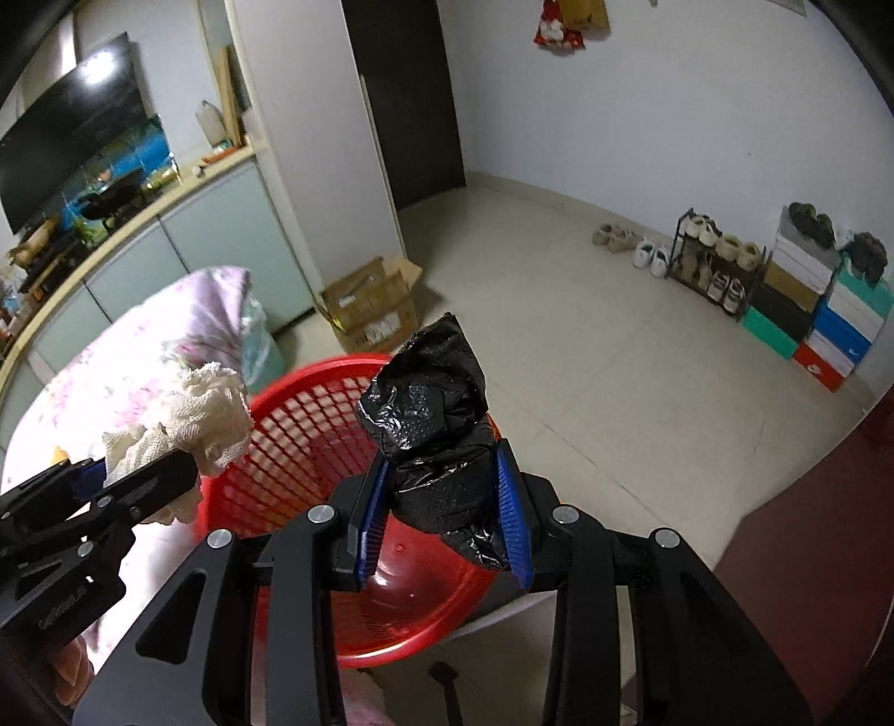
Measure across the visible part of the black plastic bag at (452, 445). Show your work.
Real size ≈ 3.4 cm
Endpoints: (386, 457), (494, 438)
Size in pixels = √((494 - 386)² + (457 - 438)²) = 110 px
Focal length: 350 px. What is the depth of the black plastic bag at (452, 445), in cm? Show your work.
Distance from the camera = focal length · real size / size in pixels = 350 · 3.4 / 110 = 10.8 cm
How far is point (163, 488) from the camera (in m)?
0.093
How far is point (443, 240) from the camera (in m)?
1.667
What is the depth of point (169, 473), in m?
0.098
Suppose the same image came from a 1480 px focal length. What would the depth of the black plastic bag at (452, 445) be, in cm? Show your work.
Distance from the camera = focal length · real size / size in pixels = 1480 · 3.4 / 110 = 45.7 cm
